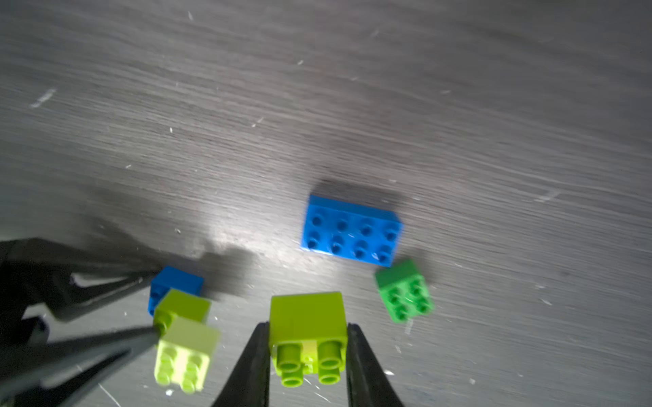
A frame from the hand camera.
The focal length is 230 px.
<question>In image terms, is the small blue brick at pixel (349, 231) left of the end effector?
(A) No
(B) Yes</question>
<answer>A</answer>
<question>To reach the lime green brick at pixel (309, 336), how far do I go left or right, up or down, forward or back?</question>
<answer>0.3 centimeters left / 0.3 centimeters down / 0.1 centimeters forward.</answer>
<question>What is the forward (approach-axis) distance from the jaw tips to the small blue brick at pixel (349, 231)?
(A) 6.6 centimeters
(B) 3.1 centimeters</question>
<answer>A</answer>
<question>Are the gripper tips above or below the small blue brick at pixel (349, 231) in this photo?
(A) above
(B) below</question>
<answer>B</answer>
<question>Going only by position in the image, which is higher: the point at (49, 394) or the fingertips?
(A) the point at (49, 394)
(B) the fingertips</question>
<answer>B</answer>
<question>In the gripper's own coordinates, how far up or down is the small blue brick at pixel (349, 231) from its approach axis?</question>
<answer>0.6 centimeters up.</answer>
